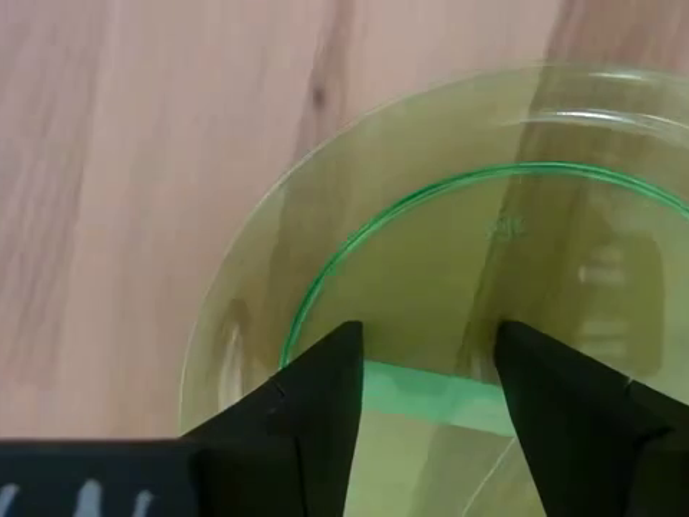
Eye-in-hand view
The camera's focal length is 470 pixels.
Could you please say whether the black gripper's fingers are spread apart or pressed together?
Spread apart
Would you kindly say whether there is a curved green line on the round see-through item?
Yes, there is a curved green line on it.
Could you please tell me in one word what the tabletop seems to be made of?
Wood
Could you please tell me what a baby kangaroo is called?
A joey
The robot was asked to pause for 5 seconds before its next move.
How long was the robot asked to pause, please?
5 seconds
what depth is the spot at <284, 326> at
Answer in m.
0.111 m
